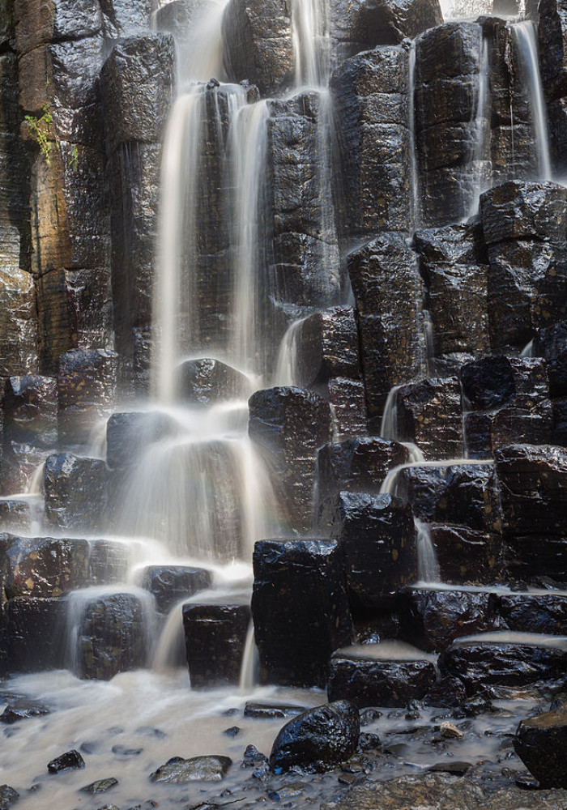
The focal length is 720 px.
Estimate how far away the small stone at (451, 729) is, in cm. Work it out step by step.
Edges: (439, 732), (462, 732)
True span ≈ 11.5 cm
Span in the image = 462 − 439 = 23 px
Distance = focal length × true span / span in the image = 720 × 11.5 / 23 = 360.0 cm
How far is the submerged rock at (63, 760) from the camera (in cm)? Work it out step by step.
Edges: (47, 766), (83, 759)
True span ≈ 19.0 cm
Span in the image = √((83 − 47)² + (766 − 759)²) = 37 px
Distance = focal length × true span / span in the image = 720 × 19.0 / 37 = 369.7 cm
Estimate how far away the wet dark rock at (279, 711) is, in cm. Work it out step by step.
Edges: (244, 707), (306, 710)
True span ≈ 35.8 cm
Span in the image = √((306 − 244)² + (710 − 707)²) = 62 px
Distance = focal length × true span / span in the image = 720 × 35.8 / 62 = 415.7 cm
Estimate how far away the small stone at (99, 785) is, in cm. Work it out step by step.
Edges: (80, 791), (118, 782)
True span ≈ 17.9 cm
Span in the image = √((118 − 80)² + (791 − 782)²) = 39 px
Distance = focal length × true span / span in the image = 720 × 17.9 / 39 = 330.5 cm
